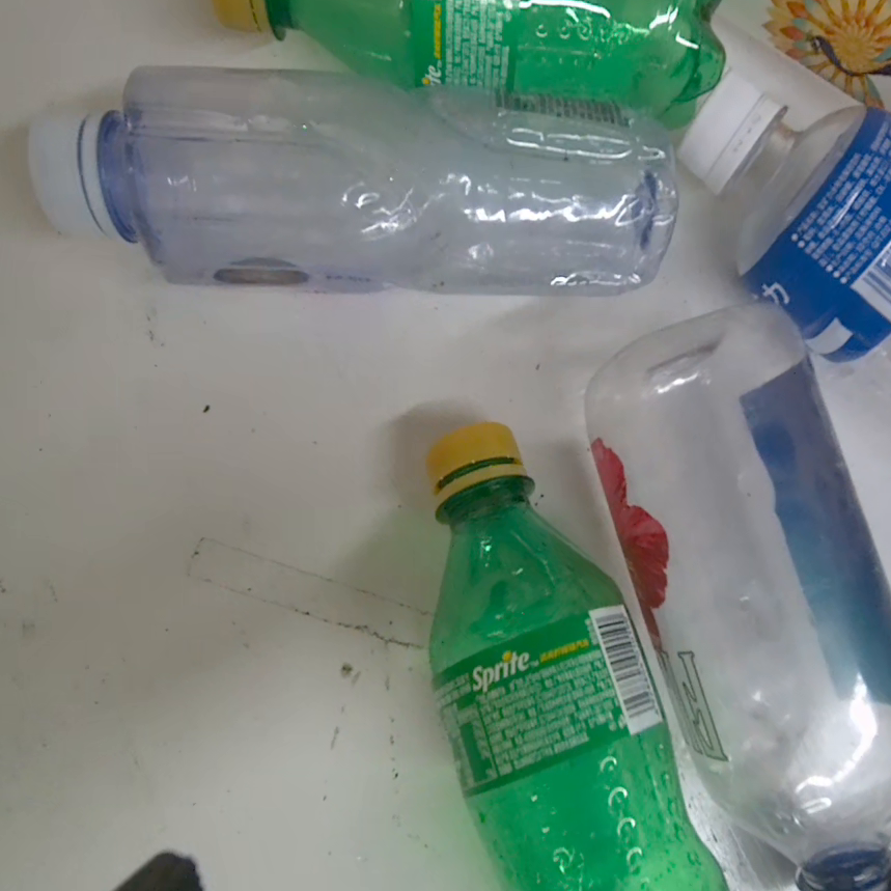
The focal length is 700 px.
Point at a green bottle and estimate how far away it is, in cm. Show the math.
Location: (564, 795)
Edge pixels: (461, 784), (662, 716)
Size in pixels = √((662 - 461)² + (784 - 716)²) = 212 px
Real size ≈ 5.5 cm
Distance = focal length · real size / size in pixels = 700 · 5.5 / 212 = 18.2 cm
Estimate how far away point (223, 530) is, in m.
0.222
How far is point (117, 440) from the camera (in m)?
0.221
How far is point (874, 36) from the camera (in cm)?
23.2
